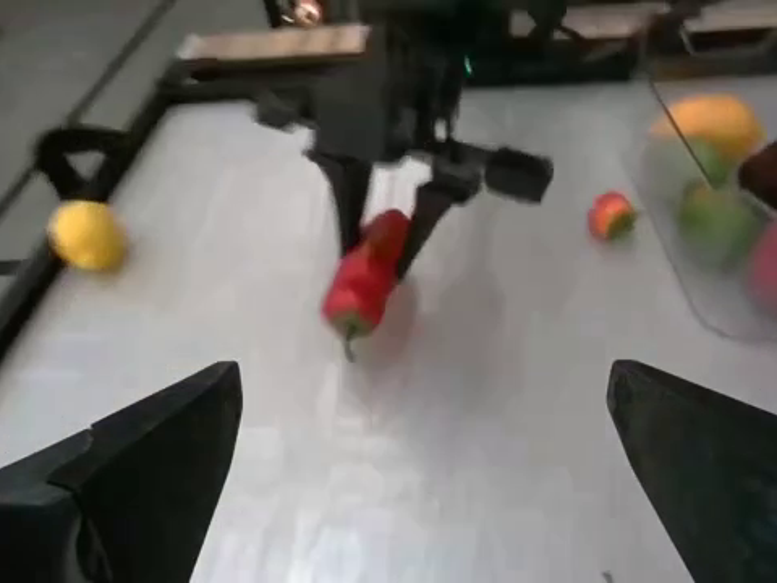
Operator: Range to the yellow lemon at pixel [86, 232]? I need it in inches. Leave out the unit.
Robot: 16.3
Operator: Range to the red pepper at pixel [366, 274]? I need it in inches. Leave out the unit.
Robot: 13.1
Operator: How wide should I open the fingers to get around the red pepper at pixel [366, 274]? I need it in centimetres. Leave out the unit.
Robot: 3.6
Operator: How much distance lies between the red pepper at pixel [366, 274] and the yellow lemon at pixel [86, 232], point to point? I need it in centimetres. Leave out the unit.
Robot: 24.2
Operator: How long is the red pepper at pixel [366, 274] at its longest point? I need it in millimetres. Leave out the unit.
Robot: 98
